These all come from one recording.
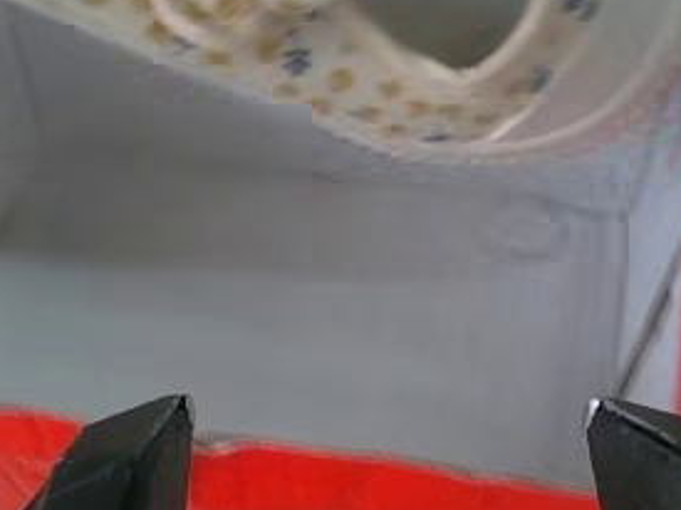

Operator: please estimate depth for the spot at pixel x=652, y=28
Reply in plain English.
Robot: Maybe 184 millimeters.
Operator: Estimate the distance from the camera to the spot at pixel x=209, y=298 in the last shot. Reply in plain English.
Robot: 266 millimeters or so.
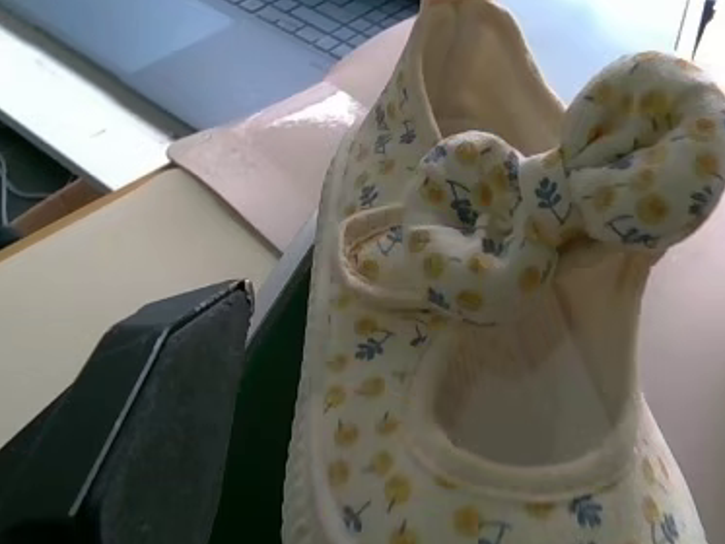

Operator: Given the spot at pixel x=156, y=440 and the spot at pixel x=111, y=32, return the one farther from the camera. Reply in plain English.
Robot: the spot at pixel x=111, y=32
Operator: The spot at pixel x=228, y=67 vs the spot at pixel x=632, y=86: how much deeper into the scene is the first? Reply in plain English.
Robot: Something like 383 millimeters.
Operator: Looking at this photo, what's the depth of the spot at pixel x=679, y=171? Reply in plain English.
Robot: About 103 millimeters from the camera.
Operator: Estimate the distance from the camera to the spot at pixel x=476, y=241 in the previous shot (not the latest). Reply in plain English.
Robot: About 273 millimeters from the camera.
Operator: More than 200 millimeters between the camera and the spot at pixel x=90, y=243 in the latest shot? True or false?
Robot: True.
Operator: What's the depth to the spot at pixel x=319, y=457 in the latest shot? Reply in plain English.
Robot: The spot at pixel x=319, y=457 in the latest shot sits about 143 millimeters away.
